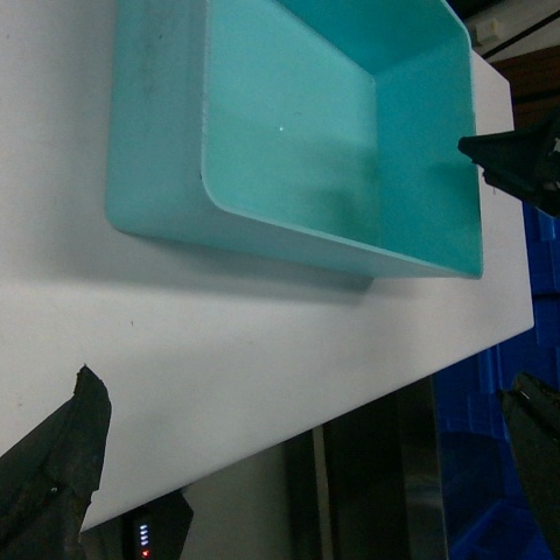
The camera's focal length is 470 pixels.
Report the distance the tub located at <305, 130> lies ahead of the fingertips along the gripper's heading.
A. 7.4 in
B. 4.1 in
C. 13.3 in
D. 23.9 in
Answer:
C
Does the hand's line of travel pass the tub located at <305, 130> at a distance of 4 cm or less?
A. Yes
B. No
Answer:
A
